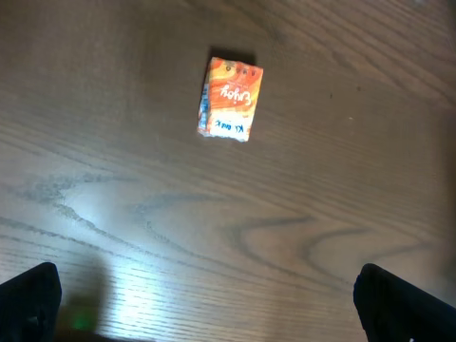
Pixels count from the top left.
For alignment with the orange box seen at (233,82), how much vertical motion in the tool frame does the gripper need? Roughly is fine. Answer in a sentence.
Jog 2 cm up.
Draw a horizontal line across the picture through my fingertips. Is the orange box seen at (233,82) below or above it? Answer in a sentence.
In the picture, the orange box seen at (233,82) is above the fingertips.
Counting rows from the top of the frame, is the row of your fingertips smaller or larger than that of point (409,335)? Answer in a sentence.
The row number is smaller for the fingertips.
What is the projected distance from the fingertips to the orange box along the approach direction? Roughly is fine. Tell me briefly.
23 cm forward.
